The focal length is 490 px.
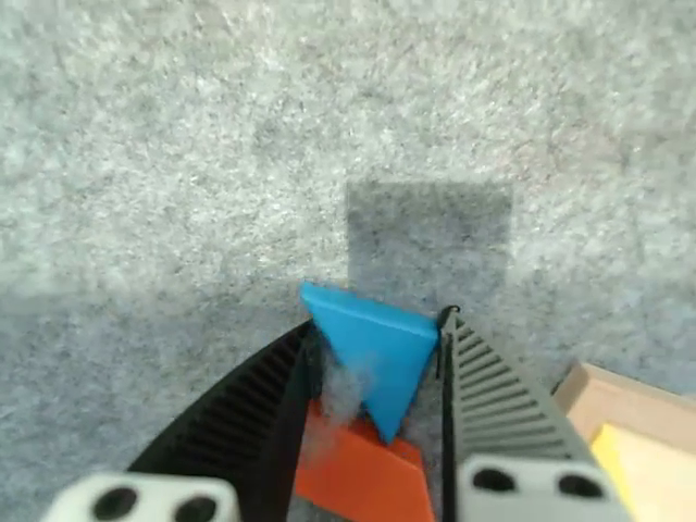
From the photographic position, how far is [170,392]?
126 mm

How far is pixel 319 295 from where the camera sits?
11.3cm

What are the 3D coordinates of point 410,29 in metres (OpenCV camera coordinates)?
(0.012, -0.045, 0.095)

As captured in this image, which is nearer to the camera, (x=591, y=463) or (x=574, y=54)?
(x=591, y=463)

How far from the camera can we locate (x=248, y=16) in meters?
0.09

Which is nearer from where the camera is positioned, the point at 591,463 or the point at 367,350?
the point at 591,463

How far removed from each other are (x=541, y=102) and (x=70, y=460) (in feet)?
0.48

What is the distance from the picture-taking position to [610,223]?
109mm

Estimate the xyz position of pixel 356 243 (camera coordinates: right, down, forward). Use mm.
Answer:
(2, -4, 111)

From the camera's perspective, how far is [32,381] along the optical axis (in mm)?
125

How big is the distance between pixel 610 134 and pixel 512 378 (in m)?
0.05

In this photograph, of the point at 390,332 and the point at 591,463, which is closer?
the point at 591,463

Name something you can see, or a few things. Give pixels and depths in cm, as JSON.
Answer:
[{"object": "light blue triangle", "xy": [372, 364], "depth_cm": 11.6}]

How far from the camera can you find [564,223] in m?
0.11

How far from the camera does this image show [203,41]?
96 mm

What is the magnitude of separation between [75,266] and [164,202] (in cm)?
2.7

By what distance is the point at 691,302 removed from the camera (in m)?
0.12

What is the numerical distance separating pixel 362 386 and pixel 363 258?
0.03 meters
